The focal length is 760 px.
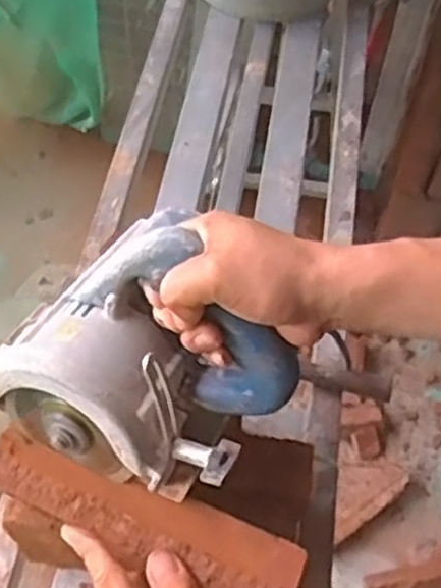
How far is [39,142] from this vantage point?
181.9 centimetres

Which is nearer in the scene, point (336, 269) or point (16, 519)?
point (336, 269)

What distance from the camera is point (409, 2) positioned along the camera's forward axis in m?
1.361

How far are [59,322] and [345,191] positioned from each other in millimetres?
449

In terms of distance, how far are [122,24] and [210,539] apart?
127.3cm

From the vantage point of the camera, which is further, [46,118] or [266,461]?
[46,118]

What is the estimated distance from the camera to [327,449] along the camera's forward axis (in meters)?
0.717

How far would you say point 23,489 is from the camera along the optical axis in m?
0.528

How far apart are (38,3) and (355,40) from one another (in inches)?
27.45

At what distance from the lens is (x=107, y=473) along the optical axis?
528 mm

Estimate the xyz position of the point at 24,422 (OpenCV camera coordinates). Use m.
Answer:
(-0.133, 0.085, 0.539)

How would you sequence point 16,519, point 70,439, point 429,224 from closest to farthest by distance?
point 70,439
point 16,519
point 429,224

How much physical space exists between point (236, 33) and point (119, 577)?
2.364ft

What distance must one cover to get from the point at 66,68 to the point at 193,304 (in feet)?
3.899

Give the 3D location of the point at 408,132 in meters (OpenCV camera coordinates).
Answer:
(0.352, -0.301, 1.386)

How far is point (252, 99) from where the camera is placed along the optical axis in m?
0.916

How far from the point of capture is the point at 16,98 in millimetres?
1609

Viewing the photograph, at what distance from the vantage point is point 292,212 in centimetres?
83.9

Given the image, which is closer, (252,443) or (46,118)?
(252,443)

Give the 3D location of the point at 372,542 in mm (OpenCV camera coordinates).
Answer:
(271, 434, 1434)

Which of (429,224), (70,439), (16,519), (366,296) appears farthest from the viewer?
(429,224)

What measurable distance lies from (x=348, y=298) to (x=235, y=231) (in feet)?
0.245

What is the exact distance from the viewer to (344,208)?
0.842m
